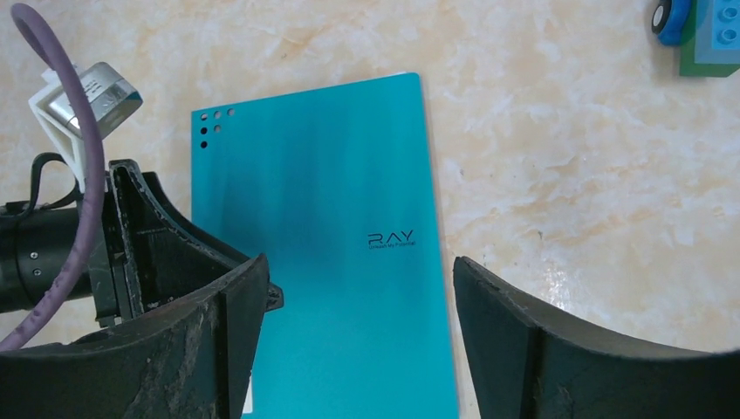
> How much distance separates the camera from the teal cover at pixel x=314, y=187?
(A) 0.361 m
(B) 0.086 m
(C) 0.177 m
A
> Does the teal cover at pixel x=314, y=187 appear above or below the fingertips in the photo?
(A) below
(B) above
B
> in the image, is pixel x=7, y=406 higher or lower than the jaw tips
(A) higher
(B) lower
B
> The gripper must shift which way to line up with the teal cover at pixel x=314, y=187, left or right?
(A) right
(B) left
B
